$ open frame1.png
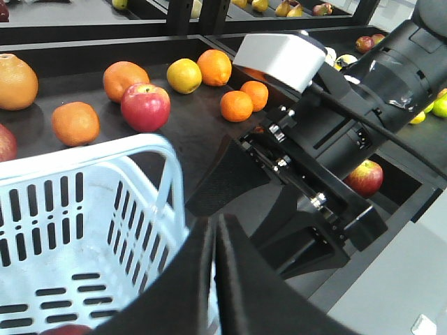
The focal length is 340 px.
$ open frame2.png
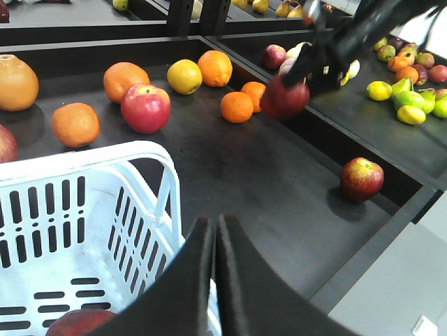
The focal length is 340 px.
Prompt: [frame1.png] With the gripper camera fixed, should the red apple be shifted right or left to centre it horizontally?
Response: Right

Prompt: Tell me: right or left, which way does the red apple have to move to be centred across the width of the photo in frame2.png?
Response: Right

